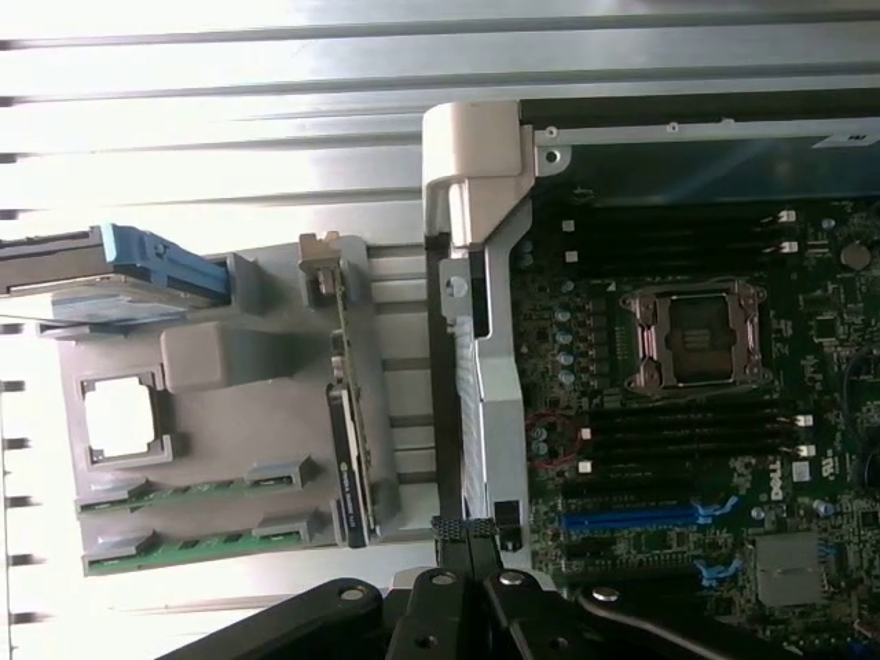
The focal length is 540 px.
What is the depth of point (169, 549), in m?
0.349
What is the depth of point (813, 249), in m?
0.370
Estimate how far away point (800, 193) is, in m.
0.354
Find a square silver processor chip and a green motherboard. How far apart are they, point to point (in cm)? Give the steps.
Square silver processor chip: at (787, 557), depth ≈ 36.0 cm
Green motherboard: at (697, 344), depth ≈ 36.2 cm
Difference across the image ≈ 15.5 cm
Depth difference = 36.2 − 36.0 = 0.2 cm
Total distance = √(difference across the image² + depth difference²) = √(15.5² + 0.2²) = 15.5 cm
